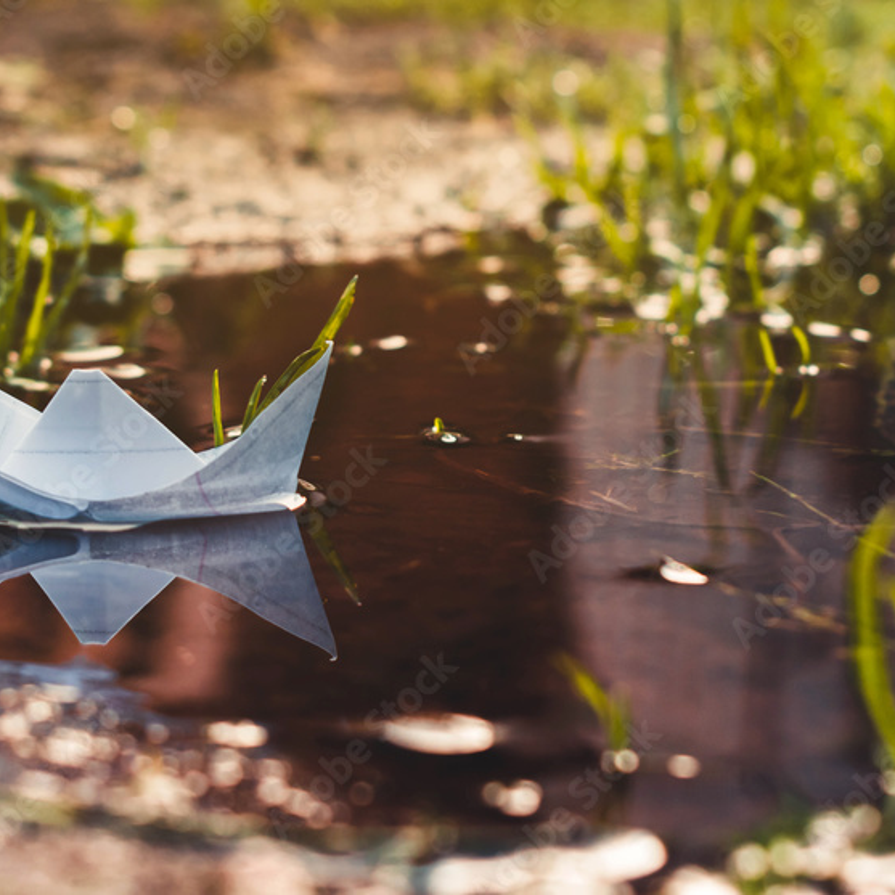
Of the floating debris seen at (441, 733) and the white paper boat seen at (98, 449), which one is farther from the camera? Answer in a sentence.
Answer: Of the pair the white paper boat seen at (98, 449) and the floating debris seen at (441, 733), the one farther out is the white paper boat.
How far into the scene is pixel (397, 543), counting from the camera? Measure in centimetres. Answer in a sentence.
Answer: From the viewpoint of this photo, pixel (397, 543) is 74.3 cm away.
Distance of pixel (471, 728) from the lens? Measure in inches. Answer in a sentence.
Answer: The depth of pixel (471, 728) is 24.4 in.
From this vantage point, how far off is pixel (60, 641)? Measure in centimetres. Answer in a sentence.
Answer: From the lens, pixel (60, 641) is about 66.9 cm away.
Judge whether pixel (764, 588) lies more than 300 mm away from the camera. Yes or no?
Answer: yes
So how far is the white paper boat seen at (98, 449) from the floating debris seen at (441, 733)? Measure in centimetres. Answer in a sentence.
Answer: Between the white paper boat seen at (98, 449) and the floating debris seen at (441, 733), the distance is 21.0 cm.
